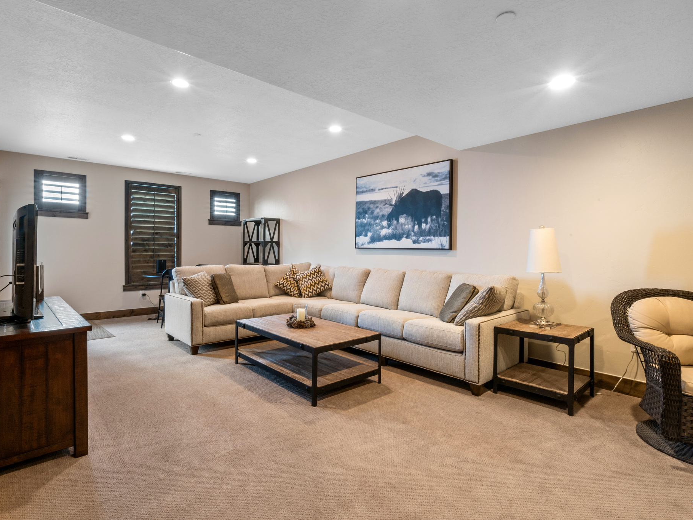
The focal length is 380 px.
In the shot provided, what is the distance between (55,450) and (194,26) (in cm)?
233

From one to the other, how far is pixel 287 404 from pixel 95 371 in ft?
6.52

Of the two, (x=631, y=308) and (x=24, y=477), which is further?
(x=631, y=308)

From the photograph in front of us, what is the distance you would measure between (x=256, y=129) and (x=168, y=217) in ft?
10.9

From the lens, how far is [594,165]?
10.9ft

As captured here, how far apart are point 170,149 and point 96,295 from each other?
274 cm

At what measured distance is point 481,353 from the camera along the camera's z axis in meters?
3.06

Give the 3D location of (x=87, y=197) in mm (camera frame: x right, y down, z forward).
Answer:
(-4052, -982, 5723)

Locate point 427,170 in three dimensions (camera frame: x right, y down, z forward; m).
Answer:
(0.94, -1.05, 4.46)

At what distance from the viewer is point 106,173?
5.90 m

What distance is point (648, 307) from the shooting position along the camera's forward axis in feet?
8.91

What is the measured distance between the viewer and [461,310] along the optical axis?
134 inches

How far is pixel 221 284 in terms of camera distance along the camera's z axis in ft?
14.9

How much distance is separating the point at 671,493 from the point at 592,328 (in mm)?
1421

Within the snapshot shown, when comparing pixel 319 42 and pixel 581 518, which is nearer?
pixel 581 518

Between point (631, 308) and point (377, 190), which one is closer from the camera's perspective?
point (631, 308)

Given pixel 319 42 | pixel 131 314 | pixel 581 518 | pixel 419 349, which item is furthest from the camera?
pixel 131 314

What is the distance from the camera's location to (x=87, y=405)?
7.85 ft

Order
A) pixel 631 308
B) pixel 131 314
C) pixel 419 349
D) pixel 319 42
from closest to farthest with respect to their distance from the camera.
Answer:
pixel 319 42 < pixel 631 308 < pixel 419 349 < pixel 131 314

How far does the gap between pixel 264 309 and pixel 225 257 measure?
3.12 meters

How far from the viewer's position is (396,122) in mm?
3266

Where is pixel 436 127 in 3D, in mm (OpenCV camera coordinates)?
(795, -1176, 3376)

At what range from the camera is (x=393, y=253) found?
494cm
